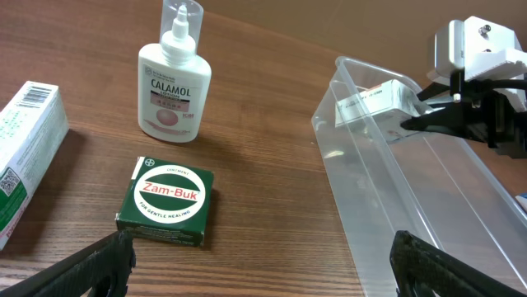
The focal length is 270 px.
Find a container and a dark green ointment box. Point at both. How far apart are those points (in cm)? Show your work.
Container: at (459, 203), depth: about 29.3 cm
Dark green ointment box: at (163, 213), depth: about 20.5 cm
Offset across the image: about 29.4 cm
Depth offset = 29.3 - 20.5 = 8.8 cm
Total distance = sqrt(offset across the image^2 + depth offset^2) = sqrt(29.4^2 + 8.8^2) = 30.7 cm
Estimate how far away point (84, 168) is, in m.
0.23
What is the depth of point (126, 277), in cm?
9.2
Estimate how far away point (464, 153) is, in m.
0.31
